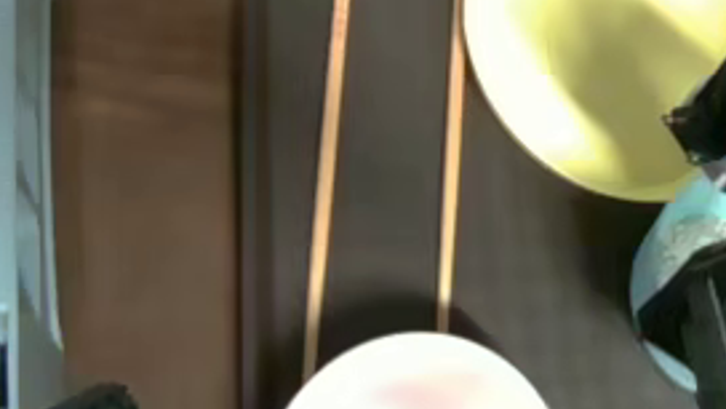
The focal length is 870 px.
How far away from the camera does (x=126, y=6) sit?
420mm

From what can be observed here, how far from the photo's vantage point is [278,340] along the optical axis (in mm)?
389

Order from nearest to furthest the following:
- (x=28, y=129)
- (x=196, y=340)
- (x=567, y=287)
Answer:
(x=28, y=129), (x=196, y=340), (x=567, y=287)

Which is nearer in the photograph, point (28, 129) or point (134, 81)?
point (28, 129)

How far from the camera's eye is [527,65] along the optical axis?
44.9 centimetres

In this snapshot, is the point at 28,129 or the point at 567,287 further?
the point at 567,287

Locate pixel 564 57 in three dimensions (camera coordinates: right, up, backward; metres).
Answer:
(0.109, 0.079, -0.456)

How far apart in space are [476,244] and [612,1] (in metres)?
0.169

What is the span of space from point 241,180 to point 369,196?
0.187 ft

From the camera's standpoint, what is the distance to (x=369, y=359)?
1.148 feet

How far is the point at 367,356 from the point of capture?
34.9 cm

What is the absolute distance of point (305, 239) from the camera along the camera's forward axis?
15.84 inches

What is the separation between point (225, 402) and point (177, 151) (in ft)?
0.360

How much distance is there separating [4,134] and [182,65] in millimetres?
135

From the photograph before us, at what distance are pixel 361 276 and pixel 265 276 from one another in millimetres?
42

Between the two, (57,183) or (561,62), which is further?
(561,62)

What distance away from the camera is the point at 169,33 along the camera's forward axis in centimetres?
41.9

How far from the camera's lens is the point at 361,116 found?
1.393 ft

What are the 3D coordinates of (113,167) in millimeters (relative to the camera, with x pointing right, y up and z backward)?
(-102, 17, -398)

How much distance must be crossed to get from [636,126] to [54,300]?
28.6 centimetres

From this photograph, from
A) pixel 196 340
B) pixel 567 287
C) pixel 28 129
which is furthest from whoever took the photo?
pixel 567 287

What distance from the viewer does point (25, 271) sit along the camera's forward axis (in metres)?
0.297

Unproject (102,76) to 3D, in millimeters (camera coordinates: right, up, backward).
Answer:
(-110, 57, -408)
